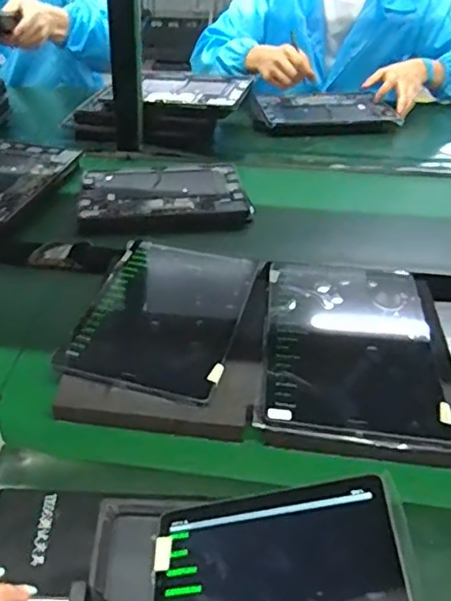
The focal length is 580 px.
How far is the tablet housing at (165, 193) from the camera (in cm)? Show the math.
Edges: (75, 210), (253, 205)
Real size ≈ 28.2 cm
Size in the image = √((253 − 75)² + (210 − 205)²) = 178 px
Distance = focal length × real size / size in the image = 580 × 28.2 / 178 = 91.9 cm
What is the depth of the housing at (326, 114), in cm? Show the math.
Edges: (249, 115), (396, 113)
Real size ≈ 29.6 cm
Size in the image = √((396 − 249)² + (115 − 113)²) = 147 px
Distance = focal length × real size / size in the image = 580 × 29.6 / 147 = 116.8 cm
